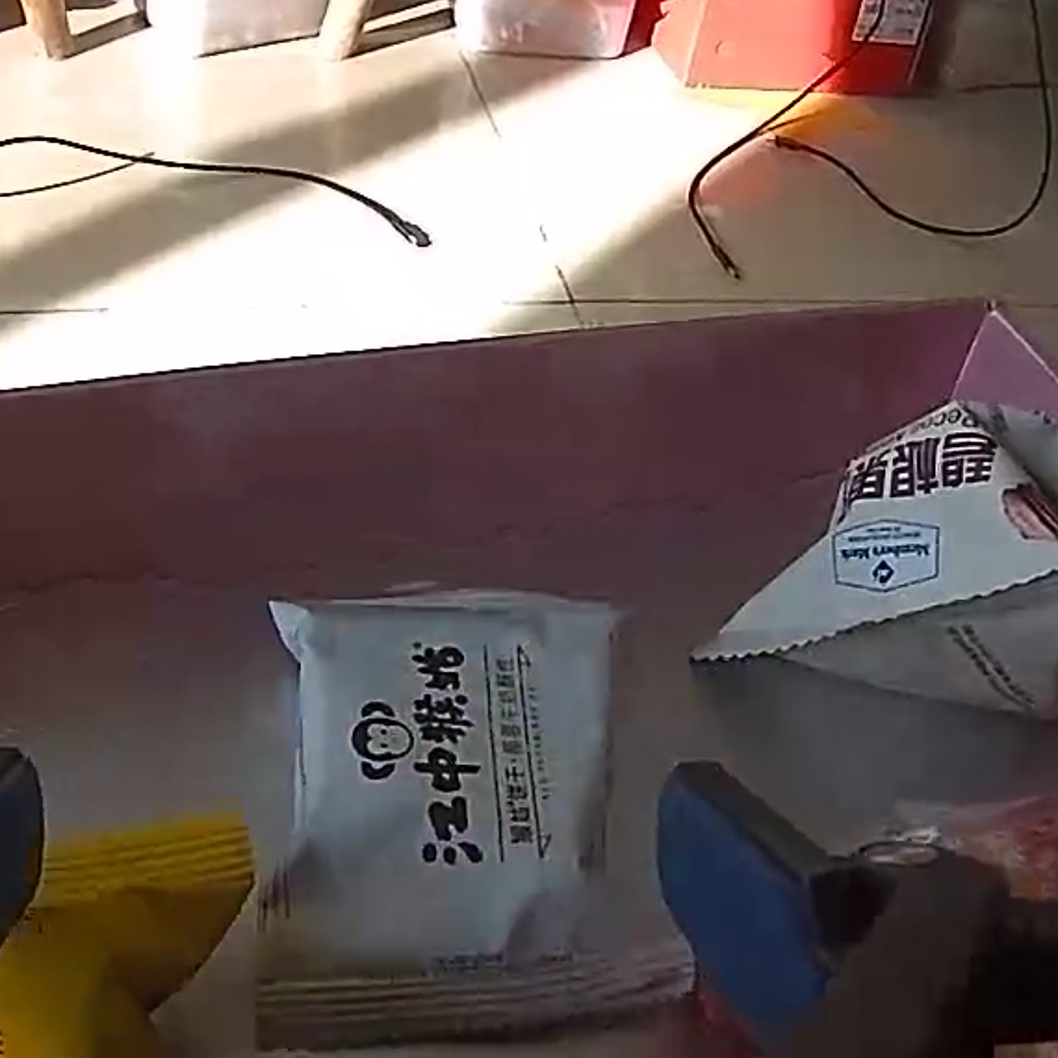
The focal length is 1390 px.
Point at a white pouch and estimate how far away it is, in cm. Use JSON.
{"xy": [448, 821], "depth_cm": 19.2}
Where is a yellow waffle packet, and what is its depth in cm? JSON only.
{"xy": [56, 1057], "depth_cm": 13.7}
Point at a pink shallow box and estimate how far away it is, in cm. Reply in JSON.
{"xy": [56, 570], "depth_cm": 23.7}
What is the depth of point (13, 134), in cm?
95.5
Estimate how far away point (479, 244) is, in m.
0.907
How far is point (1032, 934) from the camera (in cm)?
8.9
